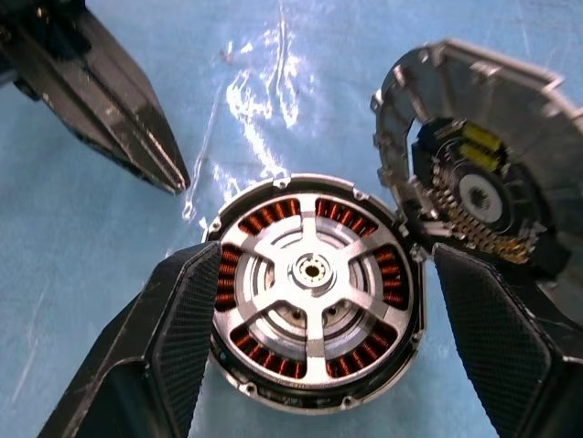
From the camera's point of view, which is nearer: the spot at pixel (232, 221) or the motor housing at (365, 395)? -> the motor housing at (365, 395)
What's the distance to the spot at pixel (68, 306) from the camera position, in centimeters? -> 16.0cm
How far from the spot at pixel (273, 135) is the motor housing at (365, 395), in centimeters? -> 14.2cm
Is it more than 50cm from the camera to the spot at pixel (206, 14)? -> no
depth of the spot at pixel (437, 131)
Give it in centimeters. -> 11.0cm
How far is the spot at pixel (199, 40) away from the spot at pixel (437, 131), in centimeters? -> 18.5cm
What is the true 3D distance from the spot at pixel (68, 306) to the spot at pixel (232, 221), in centimeters? -> 8.5cm
Between the spot at pixel (257, 346) and the spot at pixel (206, 14), how far is it, in centimeters? -> 22.1cm
